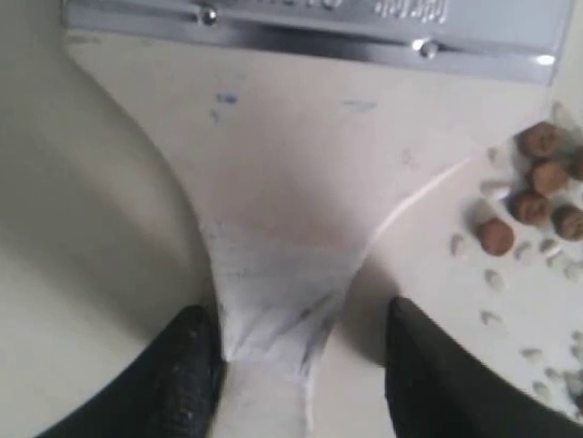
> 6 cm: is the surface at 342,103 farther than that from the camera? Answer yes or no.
Yes.
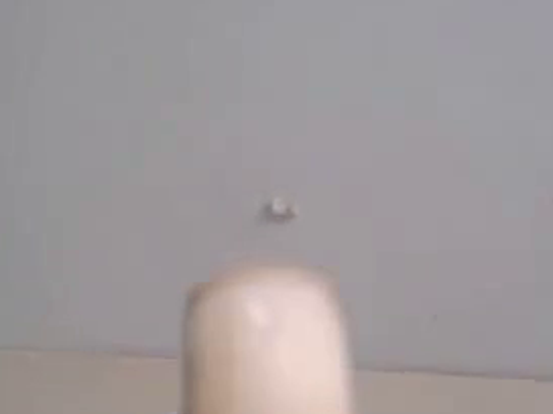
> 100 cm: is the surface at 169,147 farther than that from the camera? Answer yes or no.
No.
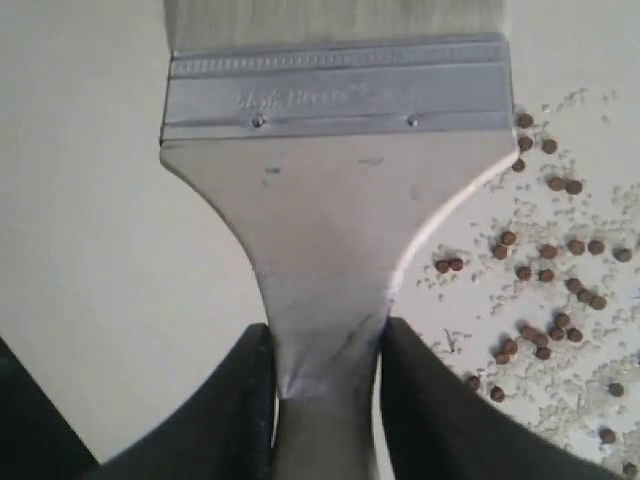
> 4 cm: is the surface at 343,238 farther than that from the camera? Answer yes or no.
Yes.
